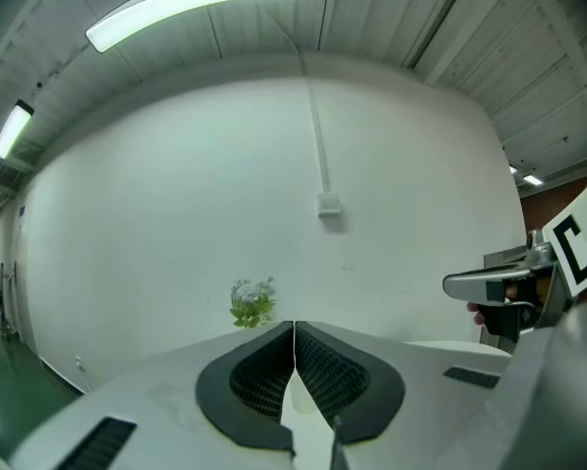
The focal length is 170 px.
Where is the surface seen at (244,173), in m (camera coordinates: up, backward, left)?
(0.267, -0.691, 0.209)

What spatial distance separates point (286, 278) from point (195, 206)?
488 mm

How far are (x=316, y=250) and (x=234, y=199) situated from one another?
395 mm

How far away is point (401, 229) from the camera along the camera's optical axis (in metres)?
0.686

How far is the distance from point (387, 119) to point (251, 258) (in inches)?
40.12

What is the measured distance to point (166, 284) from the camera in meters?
0.605

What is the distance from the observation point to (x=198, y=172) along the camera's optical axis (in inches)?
26.94

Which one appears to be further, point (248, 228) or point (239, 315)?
point (248, 228)

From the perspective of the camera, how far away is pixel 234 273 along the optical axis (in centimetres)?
62.7

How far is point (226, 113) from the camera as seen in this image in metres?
0.741

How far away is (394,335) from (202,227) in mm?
949

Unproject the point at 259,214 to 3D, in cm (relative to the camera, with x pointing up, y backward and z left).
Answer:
(8.1, -66.5, 13.6)

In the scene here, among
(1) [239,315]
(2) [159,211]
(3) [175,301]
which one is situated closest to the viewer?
(1) [239,315]

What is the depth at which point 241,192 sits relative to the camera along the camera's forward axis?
677mm

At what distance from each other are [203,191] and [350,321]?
821mm

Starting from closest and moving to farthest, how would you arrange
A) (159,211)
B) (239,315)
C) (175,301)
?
(239,315), (175,301), (159,211)

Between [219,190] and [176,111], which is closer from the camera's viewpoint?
[219,190]

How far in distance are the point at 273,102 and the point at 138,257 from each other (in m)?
1.022

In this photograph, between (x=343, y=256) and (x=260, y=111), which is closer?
(x=343, y=256)

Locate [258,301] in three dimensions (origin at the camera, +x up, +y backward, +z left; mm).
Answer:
(-197, -476, 105)

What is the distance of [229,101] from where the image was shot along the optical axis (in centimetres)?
75.5

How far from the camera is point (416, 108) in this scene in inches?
32.23

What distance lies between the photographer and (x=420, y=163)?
2.449 feet
